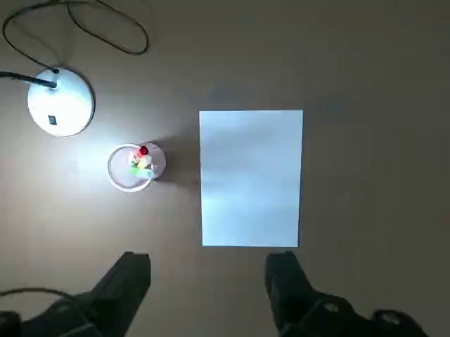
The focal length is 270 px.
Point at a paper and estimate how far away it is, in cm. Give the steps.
Position in the image: (250, 149)
Opposite edges: (251, 111), (251, 246)
Span in pixels = 246 − 111 = 135 px
True span ≈ 29.5 cm
Depth = focal length × true span ÷ span in pixels = 270 × 29.5 ÷ 135 = 59.0 cm
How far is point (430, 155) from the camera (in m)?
0.561
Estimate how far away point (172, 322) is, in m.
0.647
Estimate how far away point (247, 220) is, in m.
0.598
